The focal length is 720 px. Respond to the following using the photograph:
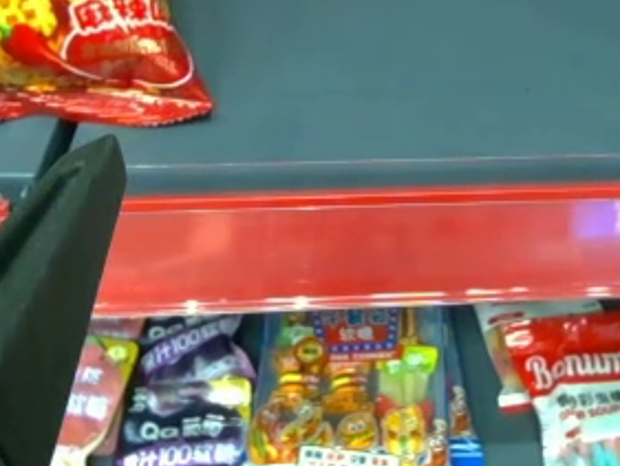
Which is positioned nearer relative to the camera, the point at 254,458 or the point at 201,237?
the point at 201,237

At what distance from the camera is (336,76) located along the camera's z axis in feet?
0.928

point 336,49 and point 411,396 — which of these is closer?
point 336,49

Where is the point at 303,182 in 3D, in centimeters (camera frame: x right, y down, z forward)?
(-0.2, -1.8, 25.0)

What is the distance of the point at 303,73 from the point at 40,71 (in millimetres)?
97

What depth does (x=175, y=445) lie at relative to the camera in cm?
59.0

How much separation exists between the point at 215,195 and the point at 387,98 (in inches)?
3.20

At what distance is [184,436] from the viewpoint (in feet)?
1.949

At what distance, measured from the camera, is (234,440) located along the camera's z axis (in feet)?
1.933

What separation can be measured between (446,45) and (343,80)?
0.160ft

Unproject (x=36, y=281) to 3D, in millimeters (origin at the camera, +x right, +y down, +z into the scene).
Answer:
(-35, 6, 95)

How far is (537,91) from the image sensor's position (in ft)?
0.884

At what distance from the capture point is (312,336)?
25.14 inches

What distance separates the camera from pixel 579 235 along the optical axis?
230 mm

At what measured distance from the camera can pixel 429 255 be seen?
23.5 centimetres

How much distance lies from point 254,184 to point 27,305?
16.2cm

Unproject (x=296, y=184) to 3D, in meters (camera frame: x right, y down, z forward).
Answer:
(-0.004, -0.017, 0.250)

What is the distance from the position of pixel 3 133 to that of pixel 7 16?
0.145 ft

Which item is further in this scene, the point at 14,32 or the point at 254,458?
the point at 254,458

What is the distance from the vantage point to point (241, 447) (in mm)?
587

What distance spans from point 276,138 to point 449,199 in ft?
0.227
